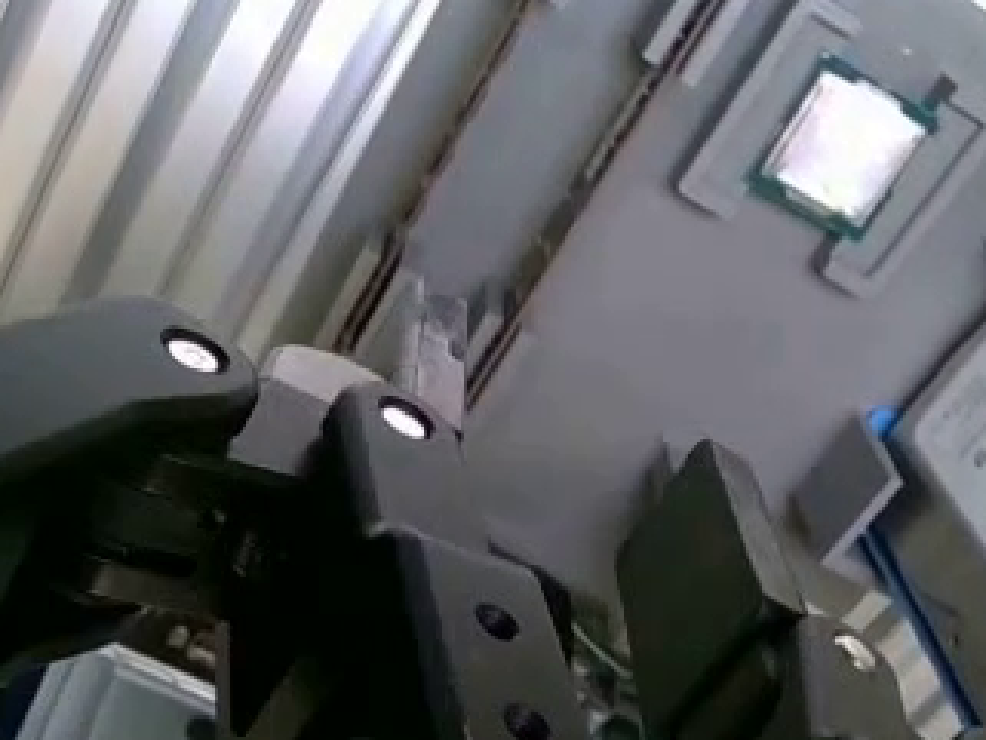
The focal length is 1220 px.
A grasp on the processor chip located at x=846, y=142 requires a jaw opening of about 32 mm.
The processor chip located at x=846, y=142 has a depth from the camera of 307 mm.
